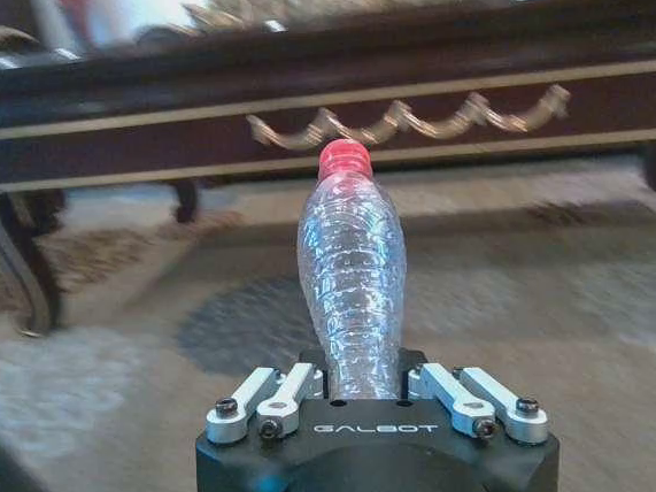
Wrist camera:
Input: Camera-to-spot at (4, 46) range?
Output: Around 1.46 m.
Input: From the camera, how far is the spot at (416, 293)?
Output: Around 0.93 m.
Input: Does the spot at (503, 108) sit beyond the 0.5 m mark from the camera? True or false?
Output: True.
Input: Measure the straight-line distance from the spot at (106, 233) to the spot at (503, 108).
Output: Around 1.38 m.
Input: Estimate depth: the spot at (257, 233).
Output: Around 1.39 m.
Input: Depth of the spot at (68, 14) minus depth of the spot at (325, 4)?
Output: Around 0.46 m.
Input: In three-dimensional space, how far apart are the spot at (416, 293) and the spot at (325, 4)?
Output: Around 1.69 m.
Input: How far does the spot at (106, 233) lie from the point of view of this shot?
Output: Around 1.56 m.
